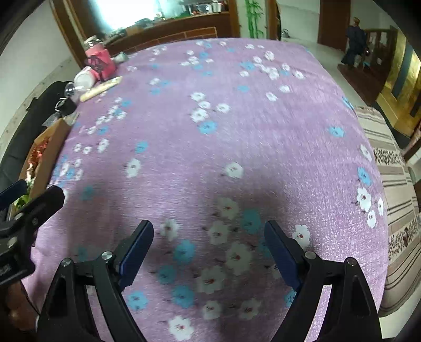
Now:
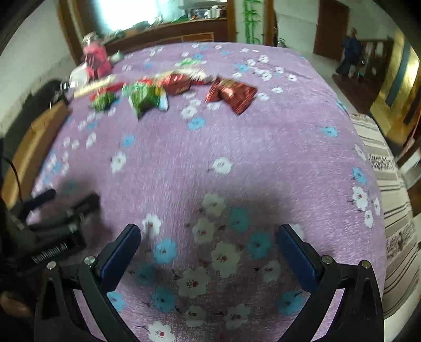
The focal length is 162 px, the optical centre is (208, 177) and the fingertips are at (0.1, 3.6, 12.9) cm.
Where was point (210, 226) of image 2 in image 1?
[224, 228]
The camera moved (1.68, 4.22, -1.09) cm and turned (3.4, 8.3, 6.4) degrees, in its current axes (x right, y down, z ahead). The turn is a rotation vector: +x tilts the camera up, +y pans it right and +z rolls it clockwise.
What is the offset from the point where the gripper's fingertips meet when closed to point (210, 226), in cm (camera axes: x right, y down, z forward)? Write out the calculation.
In image 1: (224, 228)
Lens distortion: too large to triangulate
Estimated depth ≈ 12.8 cm
Right of the camera = (x − centre x) × depth / focal length = (210 − 208) × 12.8 / 162 = 0.2 cm
Down from the camera = (y − centre y) × depth / focal length = (226 − 177) × 12.8 / 162 = 3.9 cm
Offset = (right, down, depth) − fingertips = (0.2, 3.9, 12.8) − (0.1, 3.6, 12.9) = (0.1, 0.3, -0.1) cm
Would the fingertips close on that exact spot? yes
